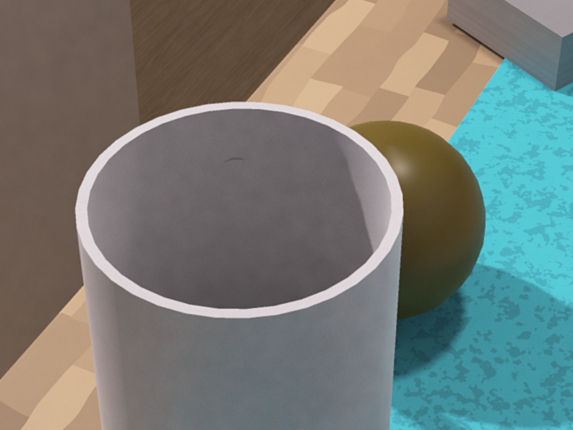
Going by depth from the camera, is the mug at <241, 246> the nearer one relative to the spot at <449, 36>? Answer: yes
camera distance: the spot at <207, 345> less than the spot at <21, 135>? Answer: yes
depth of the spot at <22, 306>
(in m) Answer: 1.65
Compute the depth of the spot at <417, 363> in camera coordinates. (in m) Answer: 0.52
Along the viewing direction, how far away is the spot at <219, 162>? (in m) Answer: 0.45
